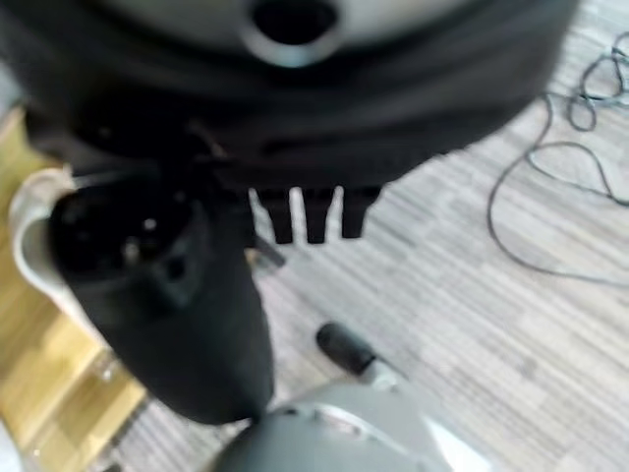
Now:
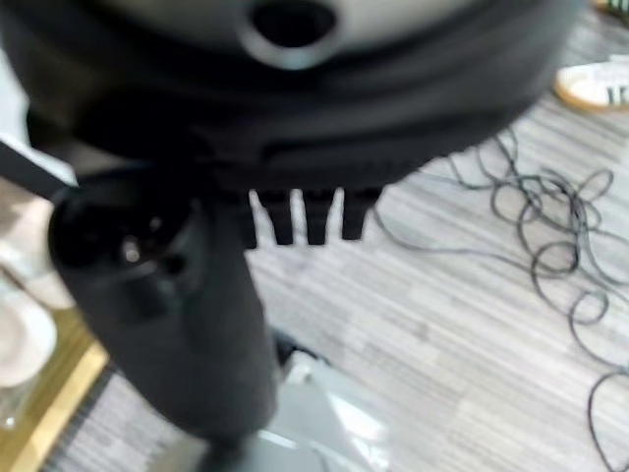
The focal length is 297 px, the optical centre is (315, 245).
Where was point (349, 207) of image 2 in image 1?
on the gripper
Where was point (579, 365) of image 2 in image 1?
out of view
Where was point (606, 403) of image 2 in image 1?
out of view
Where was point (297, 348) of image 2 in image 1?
[376, 357]
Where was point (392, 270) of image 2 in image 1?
[499, 290]
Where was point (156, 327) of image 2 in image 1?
on the gripper
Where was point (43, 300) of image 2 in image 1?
hidden
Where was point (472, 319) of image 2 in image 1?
[596, 364]
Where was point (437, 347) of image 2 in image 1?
[545, 390]
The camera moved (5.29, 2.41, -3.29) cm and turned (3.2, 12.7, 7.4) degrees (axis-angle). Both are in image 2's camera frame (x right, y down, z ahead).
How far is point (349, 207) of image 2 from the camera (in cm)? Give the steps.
Same point in image 1: it moves with the camera, so can't triangulate
Depth: about 10.9 cm
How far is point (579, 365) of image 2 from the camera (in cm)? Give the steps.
Same point in image 1: out of view, so can't triangulate
Depth: about 57.7 cm
